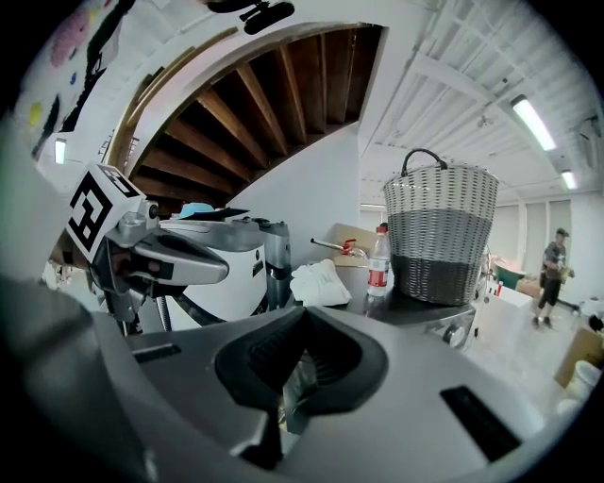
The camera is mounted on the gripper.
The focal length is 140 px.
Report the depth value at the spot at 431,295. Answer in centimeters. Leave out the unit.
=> 33.5
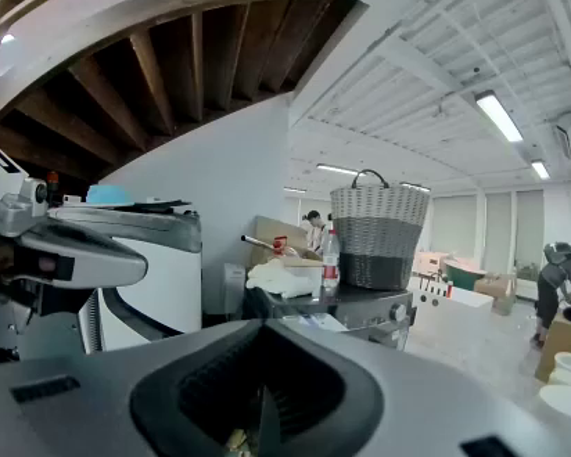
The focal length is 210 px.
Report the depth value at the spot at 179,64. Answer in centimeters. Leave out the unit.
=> 90.9
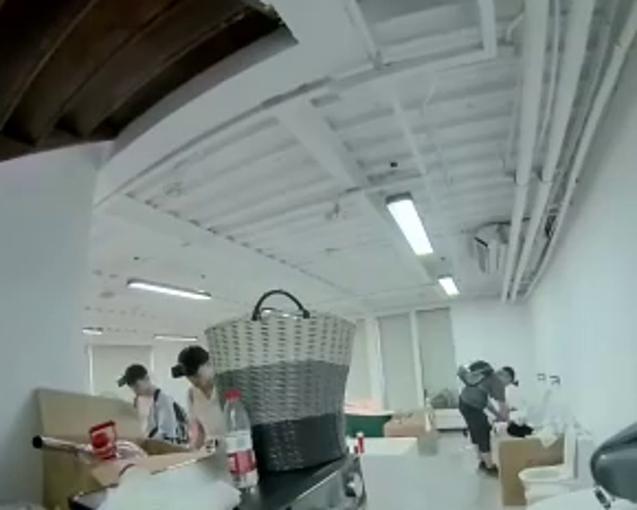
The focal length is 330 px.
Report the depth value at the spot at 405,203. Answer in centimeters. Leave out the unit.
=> 232.1
